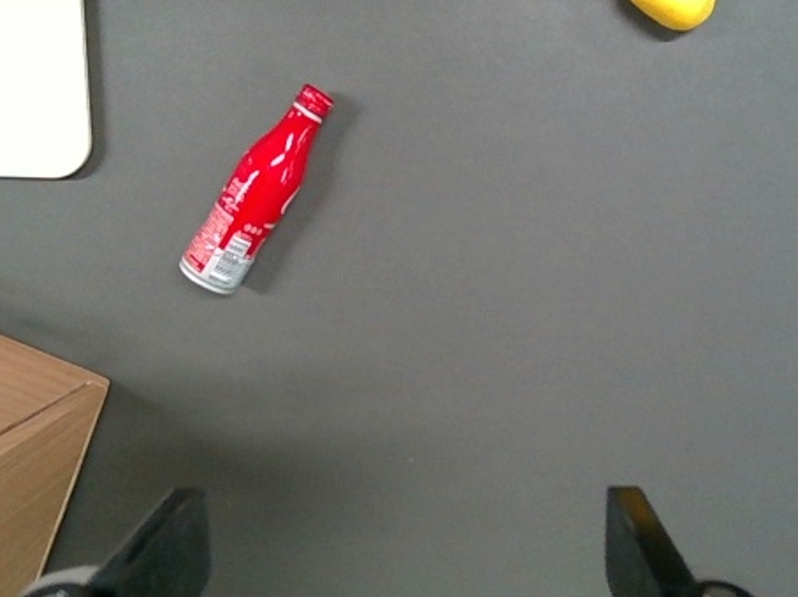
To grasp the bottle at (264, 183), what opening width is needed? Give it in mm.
About 50 millimetres.
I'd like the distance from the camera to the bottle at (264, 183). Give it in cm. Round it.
The depth is 54 centimetres.
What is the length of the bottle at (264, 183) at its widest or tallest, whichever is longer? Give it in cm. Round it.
That's around 19 centimetres.
